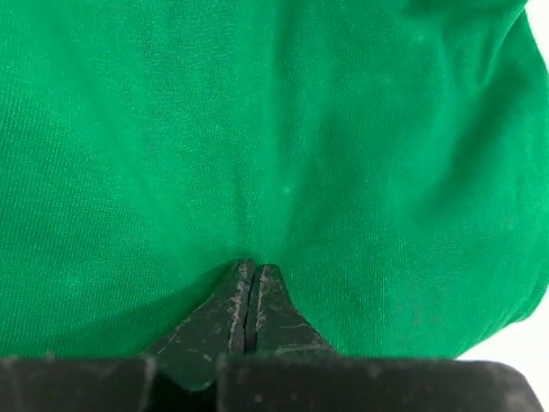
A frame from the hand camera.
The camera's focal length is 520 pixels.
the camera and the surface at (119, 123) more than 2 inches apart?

yes

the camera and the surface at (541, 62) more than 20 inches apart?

no

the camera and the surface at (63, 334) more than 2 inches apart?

yes

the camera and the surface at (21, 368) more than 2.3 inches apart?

no

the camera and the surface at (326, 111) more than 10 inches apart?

no

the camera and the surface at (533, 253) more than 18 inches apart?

no

